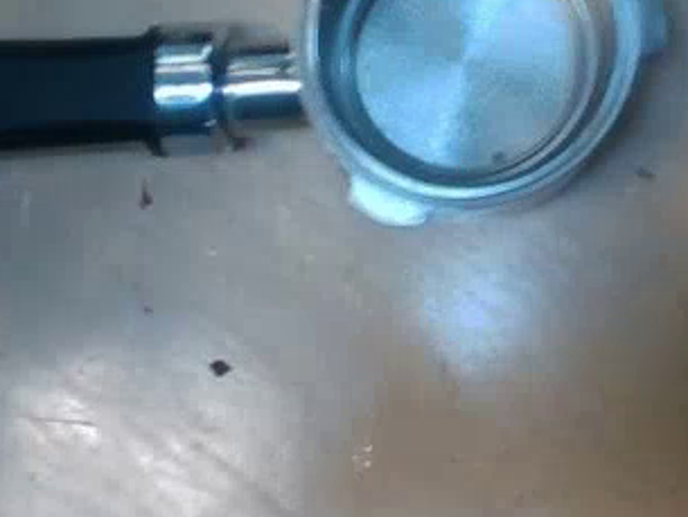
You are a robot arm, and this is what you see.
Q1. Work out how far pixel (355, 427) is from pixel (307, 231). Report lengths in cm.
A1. They're about 4.1 cm apart.

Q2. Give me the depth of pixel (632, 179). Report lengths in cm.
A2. The depth is 26.8 cm.

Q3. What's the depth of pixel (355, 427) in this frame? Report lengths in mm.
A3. The depth is 278 mm.

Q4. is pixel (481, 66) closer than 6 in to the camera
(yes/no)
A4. no

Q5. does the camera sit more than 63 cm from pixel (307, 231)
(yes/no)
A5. no

